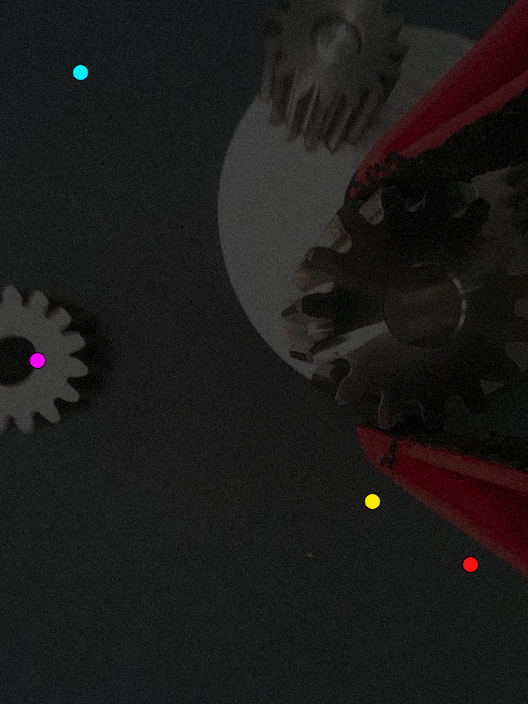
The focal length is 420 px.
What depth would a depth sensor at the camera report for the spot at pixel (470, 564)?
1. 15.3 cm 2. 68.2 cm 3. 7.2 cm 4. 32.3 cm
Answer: 1
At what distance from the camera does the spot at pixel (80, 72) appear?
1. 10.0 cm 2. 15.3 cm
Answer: 2
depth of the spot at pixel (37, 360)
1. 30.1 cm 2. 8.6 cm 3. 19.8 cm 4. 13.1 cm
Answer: 4
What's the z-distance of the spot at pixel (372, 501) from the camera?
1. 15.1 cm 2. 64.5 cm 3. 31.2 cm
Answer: 1
